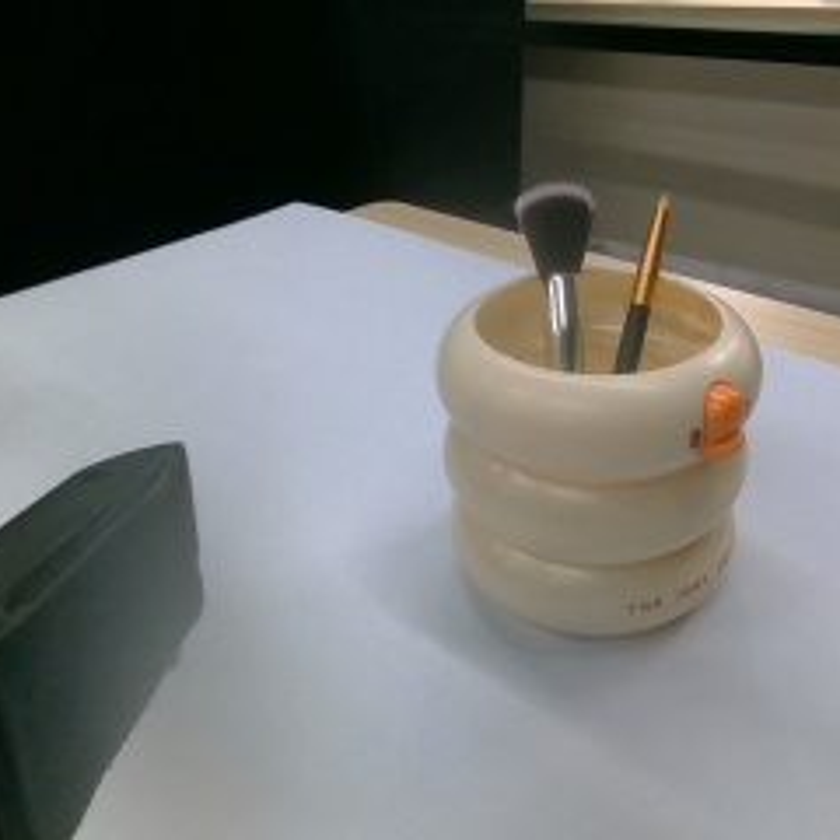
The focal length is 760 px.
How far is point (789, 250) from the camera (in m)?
1.518
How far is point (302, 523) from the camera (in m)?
0.317
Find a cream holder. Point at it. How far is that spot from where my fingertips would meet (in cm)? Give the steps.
Where the fingertips would meet: at (551, 476), depth: about 11.2 cm
Cream holder: at (593, 456), depth: about 21.3 cm
Ahead = object depth - fingertip depth = 21.3 - 11.2 = 10.1 cm
Right of the fingertips: about 2.0 cm
Down from the fingertips: about 0.2 cm
Distance = sqrt(ahead^2 + right^2 + down^2) = sqrt(10.1^2 + 2.0^2 + 0.2^2) = 10.3 cm
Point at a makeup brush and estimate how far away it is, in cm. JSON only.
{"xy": [551, 204], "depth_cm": 25.6}
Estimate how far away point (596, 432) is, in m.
0.210
